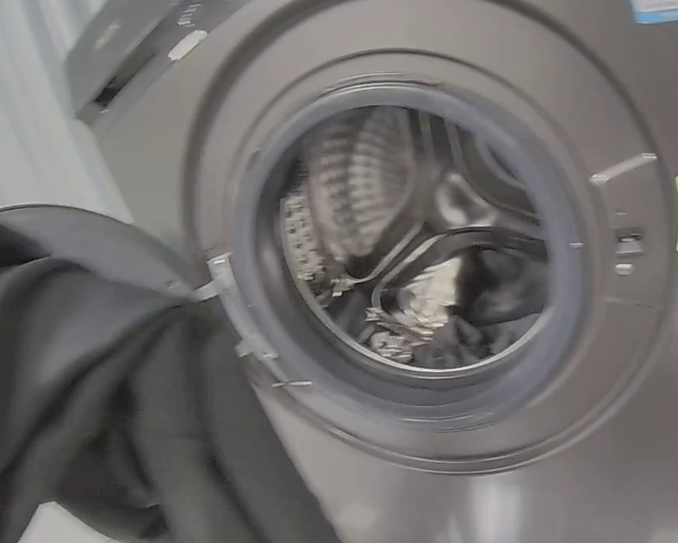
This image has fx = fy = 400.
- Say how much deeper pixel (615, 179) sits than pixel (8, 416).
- 12.4 cm
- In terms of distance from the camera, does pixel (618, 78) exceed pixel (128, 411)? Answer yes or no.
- yes
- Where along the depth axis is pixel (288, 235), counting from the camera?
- 48.5 cm
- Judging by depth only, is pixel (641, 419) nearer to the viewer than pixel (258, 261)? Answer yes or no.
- yes
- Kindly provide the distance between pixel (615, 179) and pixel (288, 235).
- 34.2 cm
